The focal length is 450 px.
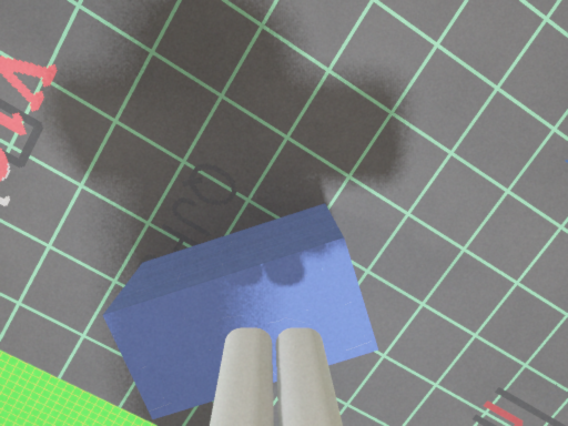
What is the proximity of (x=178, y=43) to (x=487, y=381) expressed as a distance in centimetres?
22.7

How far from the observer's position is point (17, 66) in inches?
7.44

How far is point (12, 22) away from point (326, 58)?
0.433ft

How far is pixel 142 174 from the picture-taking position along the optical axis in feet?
0.664

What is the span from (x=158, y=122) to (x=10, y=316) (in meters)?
0.121

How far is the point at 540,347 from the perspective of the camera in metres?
0.233

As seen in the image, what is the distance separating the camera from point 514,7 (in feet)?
0.625

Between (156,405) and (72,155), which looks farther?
(72,155)

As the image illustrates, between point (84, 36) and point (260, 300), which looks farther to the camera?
point (84, 36)

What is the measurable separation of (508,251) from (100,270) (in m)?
0.198

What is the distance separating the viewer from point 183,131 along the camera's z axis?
0.198 meters

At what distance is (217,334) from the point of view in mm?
165

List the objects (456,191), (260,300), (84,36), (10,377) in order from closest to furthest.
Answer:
(260,300)
(84,36)
(456,191)
(10,377)

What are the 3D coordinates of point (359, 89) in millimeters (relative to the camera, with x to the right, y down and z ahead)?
(34, -55, 197)

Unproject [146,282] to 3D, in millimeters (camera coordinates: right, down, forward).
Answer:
(-56, 28, 181)

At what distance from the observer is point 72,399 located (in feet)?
3.010

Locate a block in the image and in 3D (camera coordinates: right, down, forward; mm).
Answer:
(231, 293), at (-19, 29, 161)

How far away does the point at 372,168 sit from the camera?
0.206m
